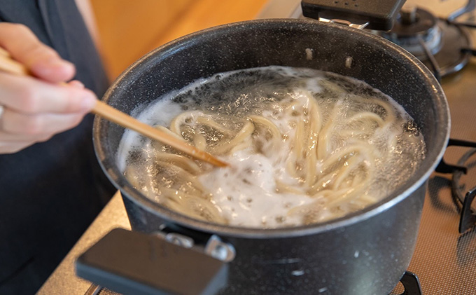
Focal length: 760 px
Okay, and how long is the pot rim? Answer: The physical length of the pot rim comes to roughly 8.7 inches.
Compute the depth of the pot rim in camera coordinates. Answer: The distance between the camera and the pot rim comes out to 18.1 inches.
